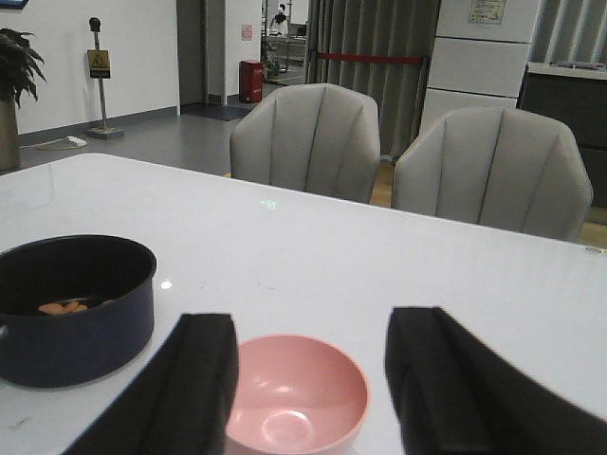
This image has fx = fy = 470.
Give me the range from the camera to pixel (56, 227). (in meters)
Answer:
0.765 m
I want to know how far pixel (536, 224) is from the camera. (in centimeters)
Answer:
114.1 cm
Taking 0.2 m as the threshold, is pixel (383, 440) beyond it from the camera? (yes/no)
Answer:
yes
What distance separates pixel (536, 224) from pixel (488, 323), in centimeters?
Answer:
66.0 cm
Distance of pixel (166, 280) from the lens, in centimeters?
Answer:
62.8 cm
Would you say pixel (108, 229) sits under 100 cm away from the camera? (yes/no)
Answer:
yes
